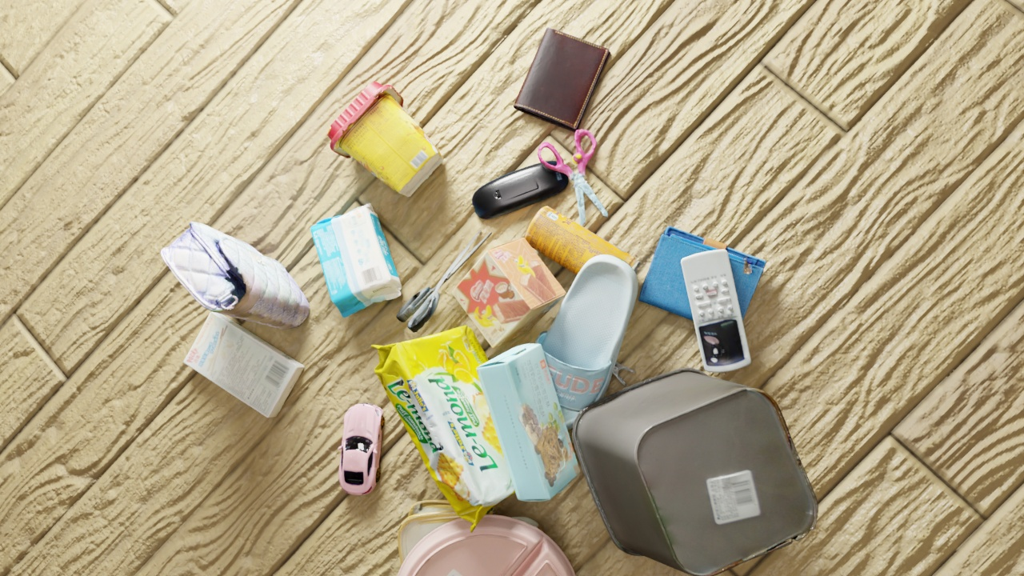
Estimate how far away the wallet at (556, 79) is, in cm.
100.1
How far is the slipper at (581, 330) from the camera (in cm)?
90.7
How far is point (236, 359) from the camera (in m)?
1.024
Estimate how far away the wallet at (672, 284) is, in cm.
92.9
